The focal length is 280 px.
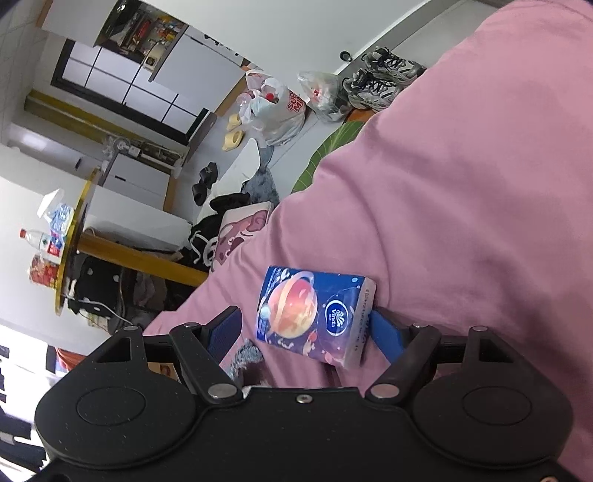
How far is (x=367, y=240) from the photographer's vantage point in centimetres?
15.4

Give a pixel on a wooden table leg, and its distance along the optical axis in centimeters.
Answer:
(141, 255), 88.9 centimeters

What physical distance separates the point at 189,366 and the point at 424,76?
8.18 inches

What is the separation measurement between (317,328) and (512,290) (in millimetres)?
99

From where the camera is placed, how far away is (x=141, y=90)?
2.010m

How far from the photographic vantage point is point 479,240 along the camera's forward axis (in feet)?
0.324

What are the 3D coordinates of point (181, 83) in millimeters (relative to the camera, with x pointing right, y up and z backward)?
(-962, 1259, -1730)

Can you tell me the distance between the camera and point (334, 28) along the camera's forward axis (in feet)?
2.534

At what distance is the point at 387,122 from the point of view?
16.6 cm

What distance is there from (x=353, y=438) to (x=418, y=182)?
11.9 cm

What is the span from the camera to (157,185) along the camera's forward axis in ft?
7.651

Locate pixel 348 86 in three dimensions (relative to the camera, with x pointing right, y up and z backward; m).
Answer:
(0.141, 0.517, -0.787)

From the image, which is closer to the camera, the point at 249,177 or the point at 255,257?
the point at 255,257

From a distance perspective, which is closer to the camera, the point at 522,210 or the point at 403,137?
the point at 522,210

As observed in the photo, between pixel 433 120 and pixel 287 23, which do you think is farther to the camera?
pixel 287 23

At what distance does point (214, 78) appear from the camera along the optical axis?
1767 millimetres

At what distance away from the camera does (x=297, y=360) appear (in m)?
0.169

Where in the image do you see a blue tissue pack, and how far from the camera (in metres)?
(311, 315), 0.149 metres

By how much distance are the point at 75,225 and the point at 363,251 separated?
29.48 inches
